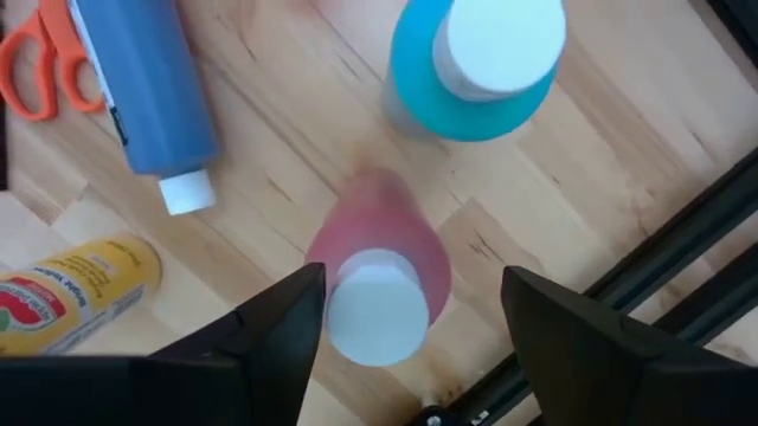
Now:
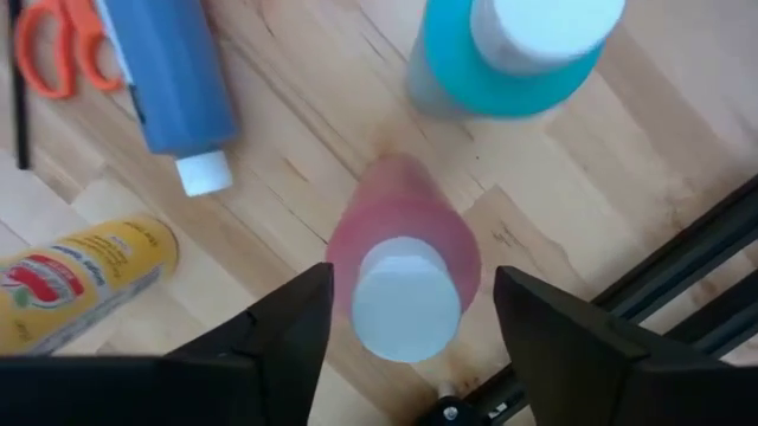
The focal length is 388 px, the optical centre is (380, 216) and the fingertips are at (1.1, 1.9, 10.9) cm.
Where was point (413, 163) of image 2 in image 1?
[392, 178]
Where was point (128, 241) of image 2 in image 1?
[110, 261]
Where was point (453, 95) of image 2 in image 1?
[420, 119]
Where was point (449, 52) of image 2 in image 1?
[415, 79]
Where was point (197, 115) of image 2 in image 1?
[179, 136]
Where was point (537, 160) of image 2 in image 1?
[510, 173]
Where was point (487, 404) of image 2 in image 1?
[469, 411]
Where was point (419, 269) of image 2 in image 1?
[392, 279]
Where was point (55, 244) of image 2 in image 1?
[36, 266]
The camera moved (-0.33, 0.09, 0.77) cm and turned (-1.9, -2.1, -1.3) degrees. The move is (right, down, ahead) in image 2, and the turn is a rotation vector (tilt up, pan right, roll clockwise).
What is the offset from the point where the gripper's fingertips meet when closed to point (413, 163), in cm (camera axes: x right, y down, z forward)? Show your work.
Match in image 1: (392, 178)
Lens distortion: small
With the camera's turn undone = (392, 178) rotated by (1.9, 2.1, 1.3) degrees = (407, 165)
Shift in x = 407 - 413 = -6 px, too small to triangulate
Depth by eye ~ 22.9 cm
Right of the camera = (x - centre x) * depth / focal length = (413 - 380) * 22.9 / 388 = 1.9 cm
Down from the camera = (y - centre y) * depth / focal length = (163 - 216) * 22.9 / 388 = -3.1 cm
From the fingertips = (right, down, depth) - fingertips = (1.9, -3.1, 22.9) - (1.1, 1.9, 10.9) = (0.8, -5.0, 12.0) cm
Between the fingers? no
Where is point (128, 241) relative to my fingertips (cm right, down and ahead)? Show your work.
Match in image 1: (110, 261)
Lens distortion: small
With the camera's turn undone = (110, 261) rotated by (1.9, 2.1, 1.3) degrees = (131, 241)
Shift in x = 131 - 128 = 3 px, too small to triangulate
Depth by eye ~ 22.7 cm
Right of the camera ~ -14.9 cm
Down from the camera ~ 1.5 cm
From the fingertips = (right, down, depth) - fingertips = (-14.9, 1.5, 22.7) - (1.1, 1.9, 10.9) = (-16.0, -0.4, 11.8) cm
Between the fingers? no
